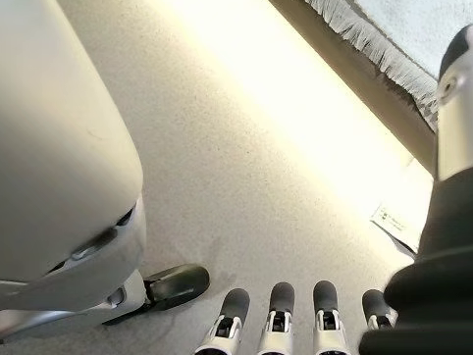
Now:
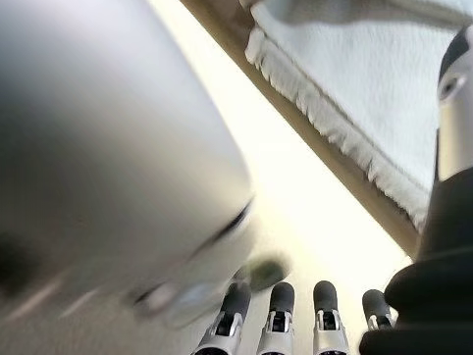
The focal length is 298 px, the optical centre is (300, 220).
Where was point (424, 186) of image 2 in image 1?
[430, 70]
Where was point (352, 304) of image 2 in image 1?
[363, 201]
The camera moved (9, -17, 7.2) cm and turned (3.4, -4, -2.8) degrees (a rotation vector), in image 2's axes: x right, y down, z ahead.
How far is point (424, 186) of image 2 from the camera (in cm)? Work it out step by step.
In image 1: (430, 70)
Lens distortion: small
With the camera's turn undone = (430, 70) rotated by (-3.4, 4, 2.8) degrees = (458, 94)
Disparity in y = 94 - 186 = -92 px
Pixels from centre = 94 - 220 = -126 px
Depth = (focal length · move down - pixels from centre · move ahead) / disparity = (298 · (-17) - (-126) · 7.2) / (-92) = (-5066 - (-907.2)) / (-92) = -4158.8 / (-92) = 45.2 cm
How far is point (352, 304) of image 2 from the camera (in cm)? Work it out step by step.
In image 1: (363, 201)
Lens distortion: small
With the camera's turn undone = (363, 201) rotated by (-3.4, 4, 2.8) degrees = (385, 222)
Disparity in y = 222 - 304 = -82 px
Pixels from centre = 222 - 220 = 2 px
Depth = (focal length · move down - pixels from centre · move ahead) / disparity = (298 · (-17) - 2 · 7.2) / (-82) = (-5066 - 14.4) / (-82) = -5080.4 / (-82) = 62.0 cm
